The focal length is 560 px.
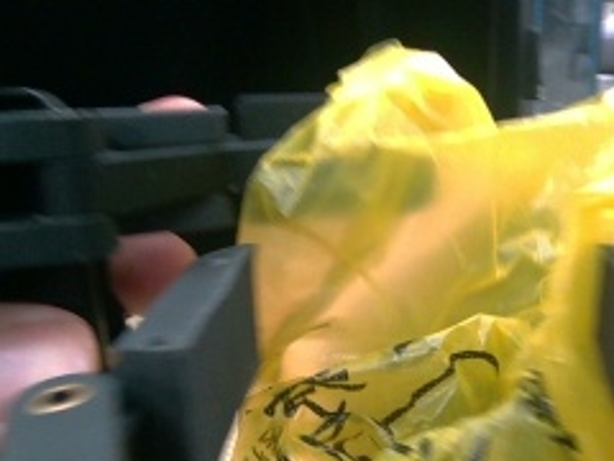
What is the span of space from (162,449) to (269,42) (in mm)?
1389

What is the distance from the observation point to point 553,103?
5.400ft

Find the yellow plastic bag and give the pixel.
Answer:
(438, 364)

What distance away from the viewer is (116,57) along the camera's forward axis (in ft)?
3.663

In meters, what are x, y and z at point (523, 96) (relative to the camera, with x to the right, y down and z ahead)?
(0.548, -0.341, 1.359)

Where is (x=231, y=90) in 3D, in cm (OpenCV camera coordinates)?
(-16.9, -32.3, 133.3)

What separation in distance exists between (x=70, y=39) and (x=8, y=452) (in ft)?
3.642

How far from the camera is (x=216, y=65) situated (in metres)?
1.286

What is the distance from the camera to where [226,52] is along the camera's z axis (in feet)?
4.261

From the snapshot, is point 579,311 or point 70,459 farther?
point 579,311

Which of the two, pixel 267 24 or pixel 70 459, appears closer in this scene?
pixel 70 459

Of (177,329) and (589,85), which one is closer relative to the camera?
(177,329)

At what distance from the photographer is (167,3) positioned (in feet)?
3.814

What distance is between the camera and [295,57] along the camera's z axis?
1440mm

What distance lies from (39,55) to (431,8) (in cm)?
87.1

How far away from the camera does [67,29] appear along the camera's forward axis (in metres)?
1.030

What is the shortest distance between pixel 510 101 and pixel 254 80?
62.8 cm

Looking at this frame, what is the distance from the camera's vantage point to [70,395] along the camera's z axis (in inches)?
2.70
